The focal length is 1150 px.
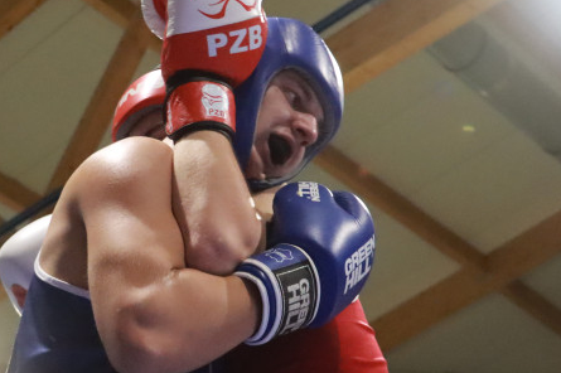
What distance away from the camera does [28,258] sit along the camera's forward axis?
6.27ft

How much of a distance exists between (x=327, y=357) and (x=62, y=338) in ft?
1.36

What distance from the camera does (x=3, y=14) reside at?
18.0 feet

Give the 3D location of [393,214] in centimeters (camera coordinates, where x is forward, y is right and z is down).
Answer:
(658, 64, 16)

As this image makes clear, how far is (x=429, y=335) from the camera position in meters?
7.49

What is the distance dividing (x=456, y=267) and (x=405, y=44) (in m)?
2.95

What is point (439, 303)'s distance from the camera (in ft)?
23.1

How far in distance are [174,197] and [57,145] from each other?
15.9ft

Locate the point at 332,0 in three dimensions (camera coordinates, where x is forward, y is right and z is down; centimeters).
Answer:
(565, 25, -90)

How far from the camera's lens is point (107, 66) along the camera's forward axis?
5239 millimetres

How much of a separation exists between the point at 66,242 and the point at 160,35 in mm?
423

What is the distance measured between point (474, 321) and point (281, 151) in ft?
18.7

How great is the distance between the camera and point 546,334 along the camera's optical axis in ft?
24.5

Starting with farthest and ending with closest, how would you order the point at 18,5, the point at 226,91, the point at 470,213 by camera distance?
1. the point at 470,213
2. the point at 18,5
3. the point at 226,91

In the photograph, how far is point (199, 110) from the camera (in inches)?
61.8

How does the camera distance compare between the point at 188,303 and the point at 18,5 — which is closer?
the point at 188,303

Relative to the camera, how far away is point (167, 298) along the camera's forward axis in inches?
52.3

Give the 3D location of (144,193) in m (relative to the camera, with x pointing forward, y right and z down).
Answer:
(1.44, -0.17, 0.01)

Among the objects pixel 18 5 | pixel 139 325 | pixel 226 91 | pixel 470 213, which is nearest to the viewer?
pixel 139 325

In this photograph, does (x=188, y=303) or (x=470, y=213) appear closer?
(x=188, y=303)

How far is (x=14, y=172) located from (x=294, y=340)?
4947 millimetres

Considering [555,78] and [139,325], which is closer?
[139,325]

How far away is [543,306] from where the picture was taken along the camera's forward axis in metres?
7.30
